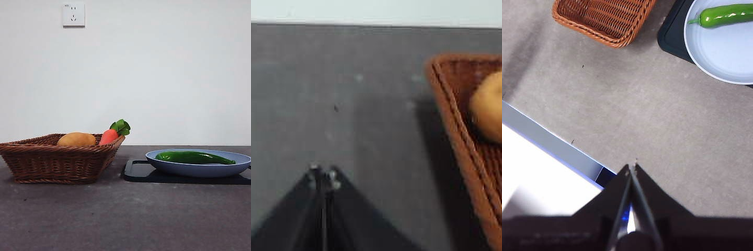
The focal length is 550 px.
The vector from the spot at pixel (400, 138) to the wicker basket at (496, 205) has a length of 8 inches.
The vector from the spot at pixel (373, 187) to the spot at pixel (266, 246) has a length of 13 inches.
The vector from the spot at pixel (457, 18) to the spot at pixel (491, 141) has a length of 14 inches.
